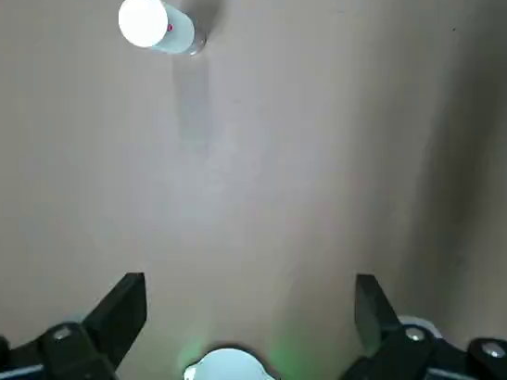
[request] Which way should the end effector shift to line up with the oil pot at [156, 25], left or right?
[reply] Left
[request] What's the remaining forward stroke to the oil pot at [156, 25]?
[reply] Approximately 0.283 m
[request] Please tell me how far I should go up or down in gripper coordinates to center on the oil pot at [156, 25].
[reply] Up 0.176 m
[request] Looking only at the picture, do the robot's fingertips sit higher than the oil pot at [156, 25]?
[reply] No
